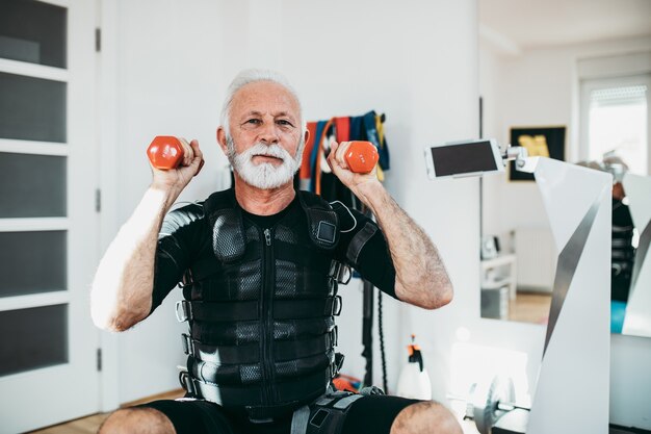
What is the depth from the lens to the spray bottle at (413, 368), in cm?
262.7
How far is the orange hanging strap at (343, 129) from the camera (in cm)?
286.3
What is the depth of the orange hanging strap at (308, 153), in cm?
302.7
